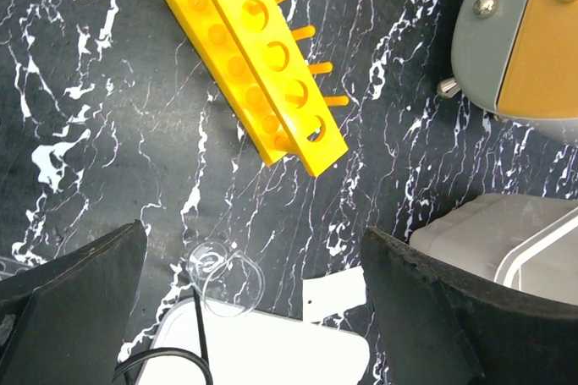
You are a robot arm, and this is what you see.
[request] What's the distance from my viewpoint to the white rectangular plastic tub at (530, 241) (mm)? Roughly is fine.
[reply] About 368 millimetres.
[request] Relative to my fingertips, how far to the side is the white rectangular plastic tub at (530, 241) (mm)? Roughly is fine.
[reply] Something like 282 millimetres right.
